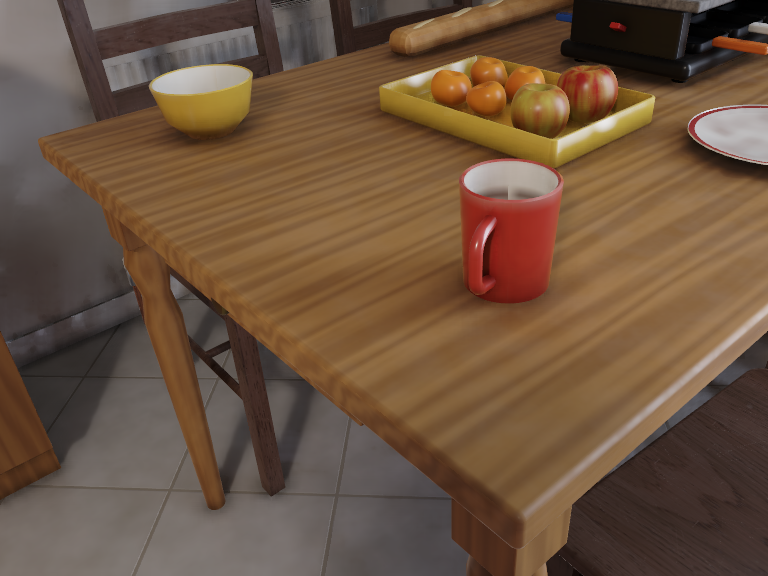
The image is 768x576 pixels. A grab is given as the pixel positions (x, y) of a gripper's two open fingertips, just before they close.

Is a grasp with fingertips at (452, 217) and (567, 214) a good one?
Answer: Yes

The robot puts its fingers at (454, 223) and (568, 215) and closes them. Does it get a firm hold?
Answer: Yes

